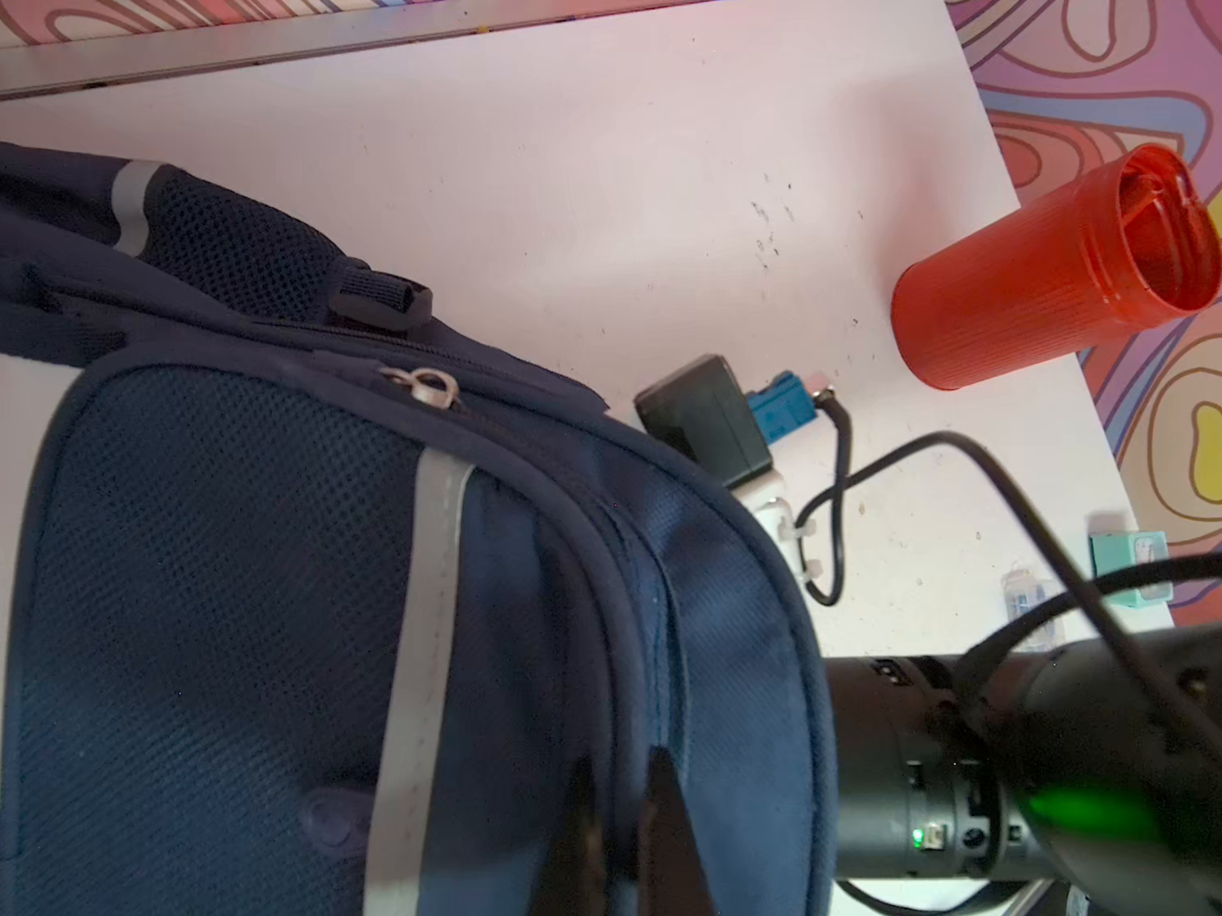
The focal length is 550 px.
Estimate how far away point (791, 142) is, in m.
0.439
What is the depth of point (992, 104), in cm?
57.1
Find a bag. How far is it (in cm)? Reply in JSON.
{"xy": [216, 646], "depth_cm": 12.9}
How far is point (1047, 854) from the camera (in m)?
0.135
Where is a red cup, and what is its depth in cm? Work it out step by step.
Location: (1101, 260)
Edges: (1019, 210), (1085, 346)
Size in pixels = sqrt((1085 - 1019)^2 + (346 - 210)^2) = 151 px
Real size: about 9.4 cm
Depth = focal length * real size / size in pixels = 550 * 9.4 / 151 = 34.2 cm
